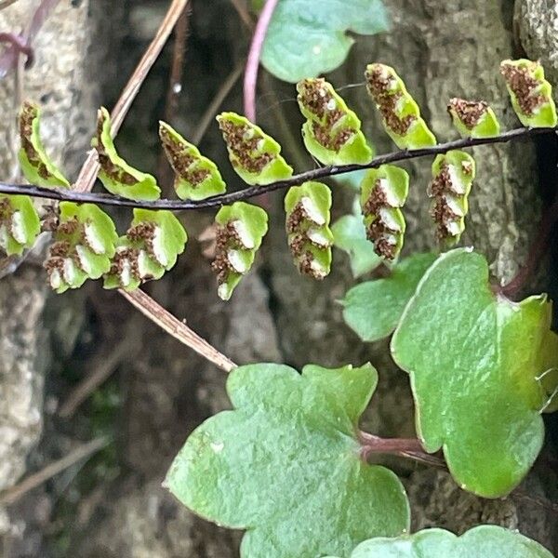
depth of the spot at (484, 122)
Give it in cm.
It's about 10.7 cm away.
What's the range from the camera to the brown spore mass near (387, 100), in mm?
Around 108 mm.
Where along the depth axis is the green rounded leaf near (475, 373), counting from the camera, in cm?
11.7 cm or so.
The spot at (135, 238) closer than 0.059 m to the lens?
No.
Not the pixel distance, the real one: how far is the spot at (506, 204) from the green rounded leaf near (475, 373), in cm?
The distance is about 2.0 cm.
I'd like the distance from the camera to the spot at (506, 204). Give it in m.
I'd estimate 0.128 m.
